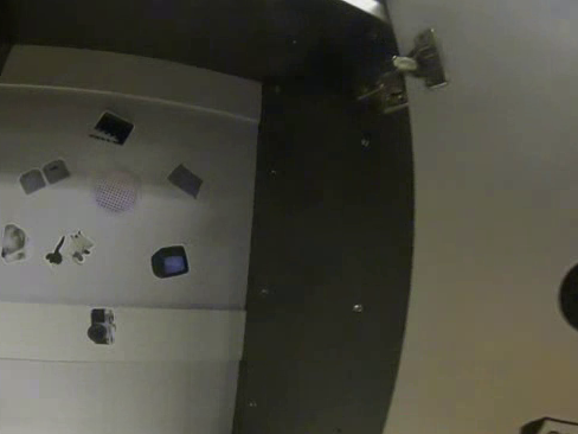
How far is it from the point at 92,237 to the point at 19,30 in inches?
12.60

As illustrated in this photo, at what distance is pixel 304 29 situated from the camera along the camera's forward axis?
0.357 metres

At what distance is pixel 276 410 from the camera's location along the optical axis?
381 mm

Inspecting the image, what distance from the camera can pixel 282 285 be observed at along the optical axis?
426 millimetres

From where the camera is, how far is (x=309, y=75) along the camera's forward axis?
43.3 cm

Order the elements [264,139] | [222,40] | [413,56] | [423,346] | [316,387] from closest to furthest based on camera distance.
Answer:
[423,346], [413,56], [316,387], [222,40], [264,139]

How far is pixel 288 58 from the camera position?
44.2 centimetres

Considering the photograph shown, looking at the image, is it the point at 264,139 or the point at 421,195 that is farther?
the point at 264,139

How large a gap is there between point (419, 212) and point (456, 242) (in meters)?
0.042

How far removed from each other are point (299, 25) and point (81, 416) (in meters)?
0.563

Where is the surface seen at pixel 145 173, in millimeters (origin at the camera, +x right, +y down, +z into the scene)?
(-176, -66, 447)

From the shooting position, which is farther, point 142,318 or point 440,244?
point 142,318

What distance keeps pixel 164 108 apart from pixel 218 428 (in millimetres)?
509

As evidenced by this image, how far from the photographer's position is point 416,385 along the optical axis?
0.238m

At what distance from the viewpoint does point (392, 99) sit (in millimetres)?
310

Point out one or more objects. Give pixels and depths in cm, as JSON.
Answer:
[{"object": "open cabinet", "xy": [115, 240], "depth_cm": 41.3}]

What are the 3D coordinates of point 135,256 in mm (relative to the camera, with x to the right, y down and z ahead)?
(-183, 51, 424)

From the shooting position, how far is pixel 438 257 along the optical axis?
251 mm
